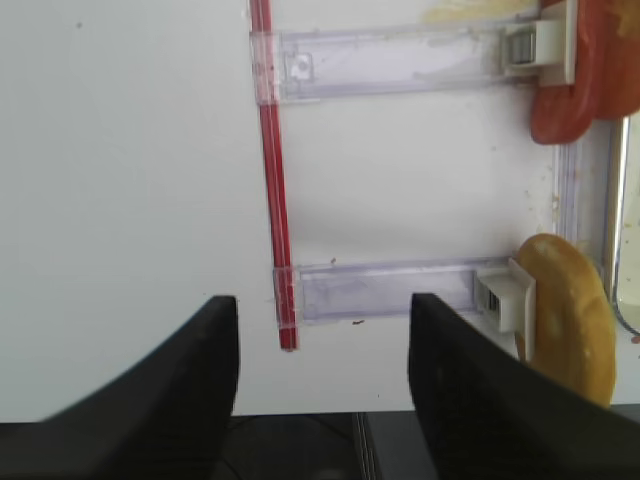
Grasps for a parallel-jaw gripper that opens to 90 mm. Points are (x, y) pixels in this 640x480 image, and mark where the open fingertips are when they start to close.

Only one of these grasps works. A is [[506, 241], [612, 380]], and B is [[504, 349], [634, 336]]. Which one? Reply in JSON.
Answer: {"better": "B", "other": "slips"}

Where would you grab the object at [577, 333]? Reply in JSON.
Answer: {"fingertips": [[527, 394], [598, 224]]}

